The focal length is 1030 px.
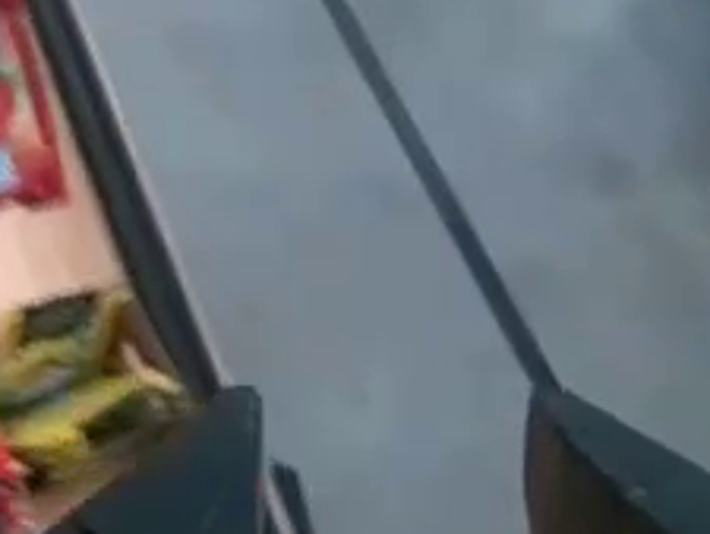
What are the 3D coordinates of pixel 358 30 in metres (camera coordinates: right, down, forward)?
(0.003, -0.526, 2.295)

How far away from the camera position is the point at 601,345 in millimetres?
2130

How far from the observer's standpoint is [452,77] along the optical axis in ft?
7.823

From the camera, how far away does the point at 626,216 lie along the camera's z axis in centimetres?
244.0

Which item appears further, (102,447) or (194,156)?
(194,156)

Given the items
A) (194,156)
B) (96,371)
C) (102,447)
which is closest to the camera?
(102,447)

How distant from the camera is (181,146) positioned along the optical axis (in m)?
1.829

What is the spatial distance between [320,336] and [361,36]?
2.718 feet

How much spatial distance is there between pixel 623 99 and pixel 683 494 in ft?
9.072

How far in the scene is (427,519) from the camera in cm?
165.4

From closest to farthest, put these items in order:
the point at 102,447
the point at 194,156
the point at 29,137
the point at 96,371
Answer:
1. the point at 29,137
2. the point at 102,447
3. the point at 96,371
4. the point at 194,156

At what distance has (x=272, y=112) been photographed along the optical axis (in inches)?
79.13

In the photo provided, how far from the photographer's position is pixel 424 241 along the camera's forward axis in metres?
2.025

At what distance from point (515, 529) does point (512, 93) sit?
3.717ft

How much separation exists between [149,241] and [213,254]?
3.899 feet

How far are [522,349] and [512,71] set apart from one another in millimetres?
823

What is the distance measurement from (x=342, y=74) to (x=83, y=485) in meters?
1.844

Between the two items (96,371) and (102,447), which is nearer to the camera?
(102,447)

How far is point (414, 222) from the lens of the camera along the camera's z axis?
6.687 ft

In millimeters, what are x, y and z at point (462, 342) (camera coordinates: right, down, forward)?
(195, 141, 1924)

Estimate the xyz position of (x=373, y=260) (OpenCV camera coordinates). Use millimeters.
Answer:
(31, -12, 1923)

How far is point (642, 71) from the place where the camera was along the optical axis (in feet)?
9.402
